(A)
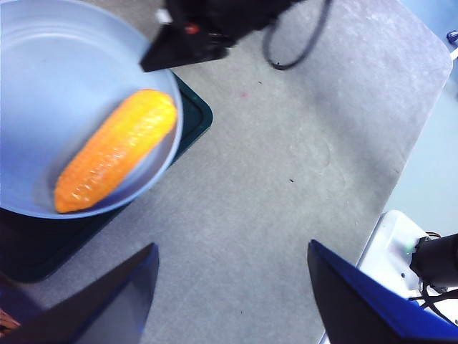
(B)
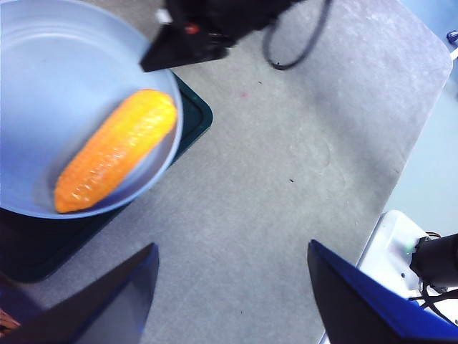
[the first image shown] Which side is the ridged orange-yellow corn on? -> Left.
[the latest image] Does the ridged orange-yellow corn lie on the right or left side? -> Left.
